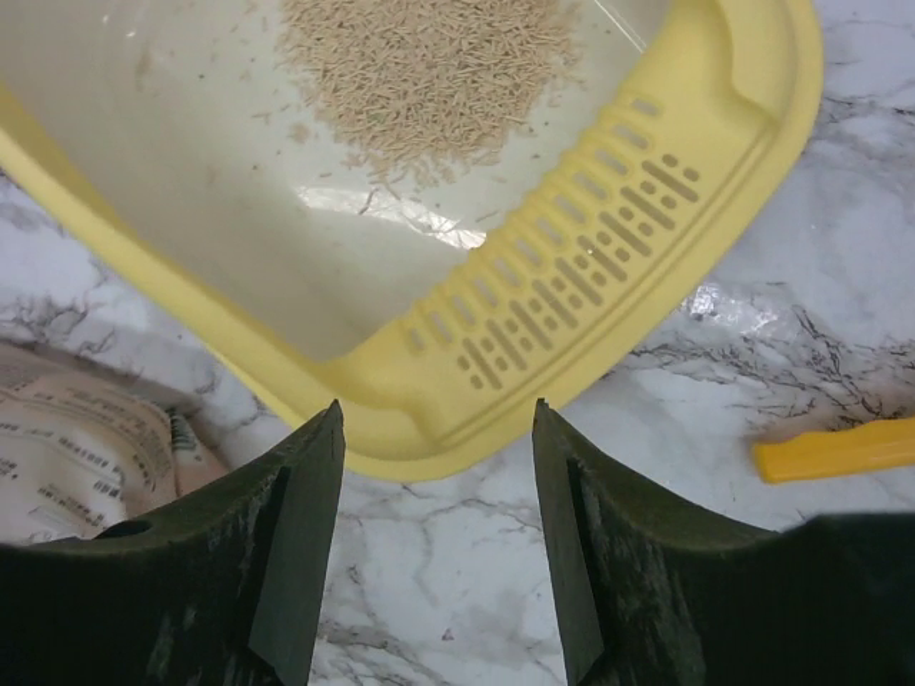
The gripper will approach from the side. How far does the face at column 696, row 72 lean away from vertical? 66°
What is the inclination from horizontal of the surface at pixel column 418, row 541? 0°
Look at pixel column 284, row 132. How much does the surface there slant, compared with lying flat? 0°
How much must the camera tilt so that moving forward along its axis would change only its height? 11°
